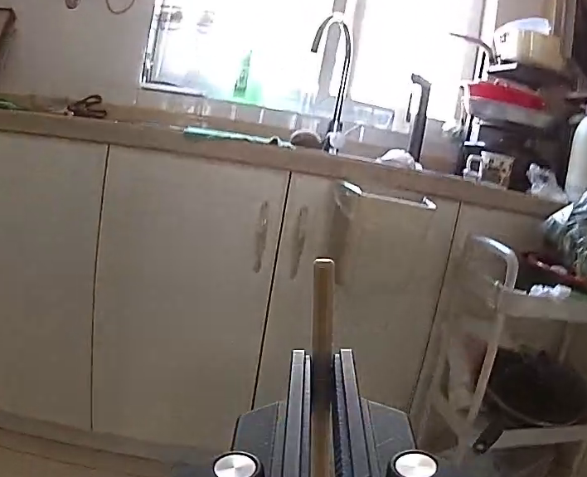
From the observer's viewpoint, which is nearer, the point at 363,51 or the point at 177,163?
the point at 177,163

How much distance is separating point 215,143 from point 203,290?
0.985 ft

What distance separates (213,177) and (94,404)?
0.59m

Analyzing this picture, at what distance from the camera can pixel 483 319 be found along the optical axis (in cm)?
91.4

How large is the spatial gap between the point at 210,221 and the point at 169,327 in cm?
24.3

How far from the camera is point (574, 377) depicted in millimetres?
1044

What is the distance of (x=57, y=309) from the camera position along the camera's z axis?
3.345 feet

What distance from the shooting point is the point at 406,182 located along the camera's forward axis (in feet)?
3.35

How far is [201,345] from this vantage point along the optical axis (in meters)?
1.06

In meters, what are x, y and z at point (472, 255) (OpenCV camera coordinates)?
(0.361, 0.034, 0.984)

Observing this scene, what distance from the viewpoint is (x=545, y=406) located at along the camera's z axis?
0.97 metres

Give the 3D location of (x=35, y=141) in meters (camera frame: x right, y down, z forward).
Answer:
(-0.534, -0.199, 0.946)

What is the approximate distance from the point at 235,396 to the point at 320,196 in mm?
480

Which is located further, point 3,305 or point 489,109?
point 489,109

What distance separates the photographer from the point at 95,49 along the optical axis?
1414 millimetres

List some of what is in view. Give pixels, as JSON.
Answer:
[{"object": "wooden chopstick", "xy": [322, 312]}, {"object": "trolley", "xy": [540, 329]}, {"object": "tap", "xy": [341, 75]}]

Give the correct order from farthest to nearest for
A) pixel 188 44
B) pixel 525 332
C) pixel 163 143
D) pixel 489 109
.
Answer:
pixel 188 44 → pixel 489 109 → pixel 525 332 → pixel 163 143

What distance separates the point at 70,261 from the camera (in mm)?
1002
